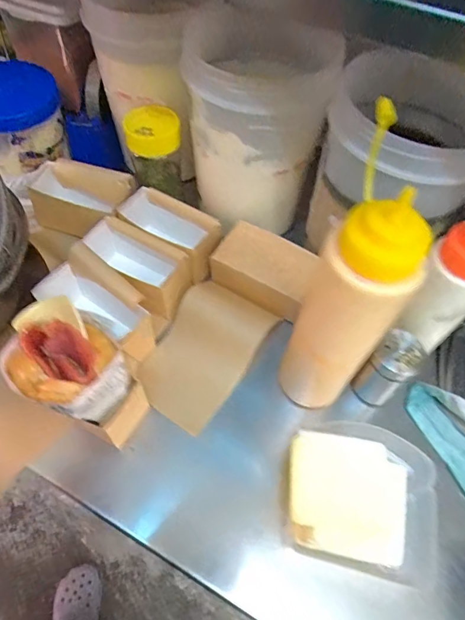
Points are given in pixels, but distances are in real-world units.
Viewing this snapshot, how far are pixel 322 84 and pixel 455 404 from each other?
34.1 cm

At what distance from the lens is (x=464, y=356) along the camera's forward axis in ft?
1.685

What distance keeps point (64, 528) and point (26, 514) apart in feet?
0.381

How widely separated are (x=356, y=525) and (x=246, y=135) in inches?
14.85

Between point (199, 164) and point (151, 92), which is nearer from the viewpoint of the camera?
point (199, 164)

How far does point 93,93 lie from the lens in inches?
22.78

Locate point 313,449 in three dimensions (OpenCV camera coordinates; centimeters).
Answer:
(7.4, 12.8, 39.1)

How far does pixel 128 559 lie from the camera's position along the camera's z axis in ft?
3.701

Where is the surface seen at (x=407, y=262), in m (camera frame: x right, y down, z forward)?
(0.115, -0.031, 0.282)

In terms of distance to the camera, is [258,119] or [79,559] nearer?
[258,119]

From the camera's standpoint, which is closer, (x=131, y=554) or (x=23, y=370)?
(x=23, y=370)

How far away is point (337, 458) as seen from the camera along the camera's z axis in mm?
388

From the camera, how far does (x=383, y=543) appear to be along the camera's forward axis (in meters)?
0.365

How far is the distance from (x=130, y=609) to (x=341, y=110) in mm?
1238

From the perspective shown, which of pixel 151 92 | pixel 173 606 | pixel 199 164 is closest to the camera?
pixel 199 164

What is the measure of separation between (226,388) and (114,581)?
0.954 meters

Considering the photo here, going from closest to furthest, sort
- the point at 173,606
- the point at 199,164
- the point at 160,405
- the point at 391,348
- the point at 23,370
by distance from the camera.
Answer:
the point at 23,370
the point at 391,348
the point at 160,405
the point at 199,164
the point at 173,606

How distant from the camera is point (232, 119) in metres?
0.412

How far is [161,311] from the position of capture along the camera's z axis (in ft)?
1.564

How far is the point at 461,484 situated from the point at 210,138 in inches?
16.73

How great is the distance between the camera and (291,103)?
414mm

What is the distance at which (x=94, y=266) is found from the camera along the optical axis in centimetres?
43.4

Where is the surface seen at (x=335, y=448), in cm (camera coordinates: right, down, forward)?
(9.4, 12.5, 39.0)
